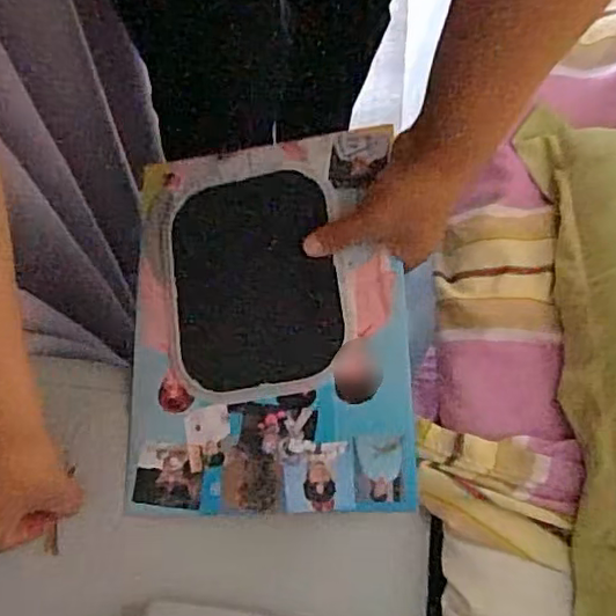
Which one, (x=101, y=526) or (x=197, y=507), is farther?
(x=101, y=526)

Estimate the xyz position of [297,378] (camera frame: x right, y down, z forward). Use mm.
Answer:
(-8, 49, 477)

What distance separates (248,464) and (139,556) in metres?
0.14

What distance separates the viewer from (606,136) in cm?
49.7

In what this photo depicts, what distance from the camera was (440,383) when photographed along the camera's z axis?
0.50 m

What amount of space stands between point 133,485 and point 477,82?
338mm

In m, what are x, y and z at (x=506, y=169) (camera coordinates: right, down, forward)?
(0.149, -0.103, 0.533)

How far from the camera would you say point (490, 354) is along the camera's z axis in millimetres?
488

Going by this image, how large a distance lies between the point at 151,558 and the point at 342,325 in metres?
0.24

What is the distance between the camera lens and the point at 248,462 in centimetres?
46.5

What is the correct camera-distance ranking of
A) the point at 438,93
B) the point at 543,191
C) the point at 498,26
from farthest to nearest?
the point at 543,191, the point at 438,93, the point at 498,26

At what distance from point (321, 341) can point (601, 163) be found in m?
0.23

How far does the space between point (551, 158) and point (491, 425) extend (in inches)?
8.15

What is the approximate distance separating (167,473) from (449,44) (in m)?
0.33

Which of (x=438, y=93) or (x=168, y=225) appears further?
(x=168, y=225)

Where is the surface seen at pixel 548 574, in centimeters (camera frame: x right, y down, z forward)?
(14.6, 16.3, 42.5)

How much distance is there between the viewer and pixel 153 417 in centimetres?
49.1

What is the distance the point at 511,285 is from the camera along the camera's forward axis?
505mm

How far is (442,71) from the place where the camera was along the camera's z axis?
15.76 inches

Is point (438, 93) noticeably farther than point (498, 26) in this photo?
Yes

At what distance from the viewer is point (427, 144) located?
16.11 inches

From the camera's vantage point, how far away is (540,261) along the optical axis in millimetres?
502

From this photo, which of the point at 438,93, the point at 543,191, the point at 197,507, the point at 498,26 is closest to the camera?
the point at 498,26
